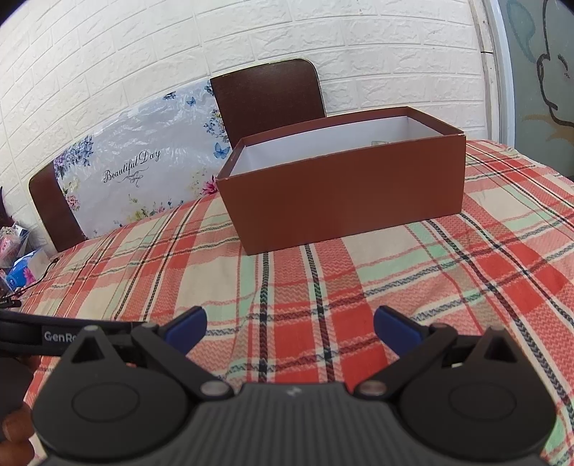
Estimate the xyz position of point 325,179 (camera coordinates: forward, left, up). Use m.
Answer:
(0.239, -0.031, 0.062)

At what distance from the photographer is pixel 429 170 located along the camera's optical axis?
0.23m

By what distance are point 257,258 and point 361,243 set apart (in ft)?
0.37

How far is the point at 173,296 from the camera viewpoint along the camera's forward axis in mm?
270

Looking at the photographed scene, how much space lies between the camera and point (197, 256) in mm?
328

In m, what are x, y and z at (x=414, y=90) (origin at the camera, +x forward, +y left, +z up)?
(0.451, -0.260, 0.331)

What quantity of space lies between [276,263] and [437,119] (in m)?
0.26

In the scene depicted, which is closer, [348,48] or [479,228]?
[479,228]

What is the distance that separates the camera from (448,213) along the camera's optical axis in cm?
26.3

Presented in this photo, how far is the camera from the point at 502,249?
0.648ft

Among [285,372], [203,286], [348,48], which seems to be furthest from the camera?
[348,48]

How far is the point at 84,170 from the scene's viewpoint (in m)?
0.46

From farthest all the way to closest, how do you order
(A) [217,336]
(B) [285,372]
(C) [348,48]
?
(C) [348,48]
(A) [217,336]
(B) [285,372]

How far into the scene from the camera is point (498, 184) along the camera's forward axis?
291 mm

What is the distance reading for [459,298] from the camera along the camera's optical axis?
171 millimetres

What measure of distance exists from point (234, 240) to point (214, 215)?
99 millimetres

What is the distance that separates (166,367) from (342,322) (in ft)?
0.49

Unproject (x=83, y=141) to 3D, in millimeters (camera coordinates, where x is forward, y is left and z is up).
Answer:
(424, 470, 235)

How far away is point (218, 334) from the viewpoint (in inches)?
8.33

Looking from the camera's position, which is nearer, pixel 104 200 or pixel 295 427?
pixel 295 427

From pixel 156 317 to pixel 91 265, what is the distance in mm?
275

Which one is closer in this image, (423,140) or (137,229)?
(423,140)

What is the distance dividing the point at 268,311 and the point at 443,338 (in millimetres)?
161
